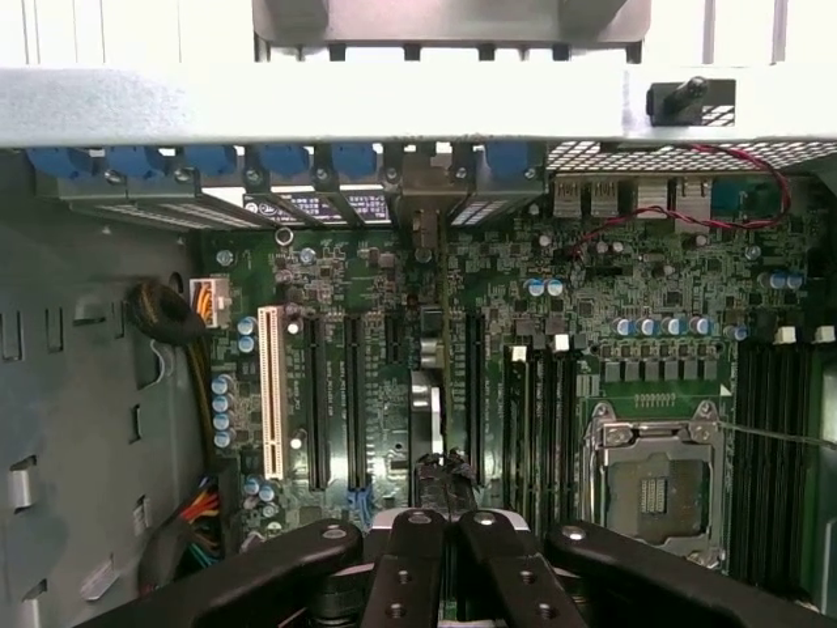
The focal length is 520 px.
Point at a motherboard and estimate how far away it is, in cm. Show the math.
Pixel: (570, 366)
Edges: (214, 402), (737, 375)
Apparent span = √((737 - 214)² + (402 - 375)²) = 524 px
Physical span ≈ 27.1 cm
Distance from the camera = focal length × physical span / apparent span = 520 × 27.1 / 524 = 26.9 cm
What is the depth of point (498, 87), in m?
0.11
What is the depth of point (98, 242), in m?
0.18
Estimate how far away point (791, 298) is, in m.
0.27
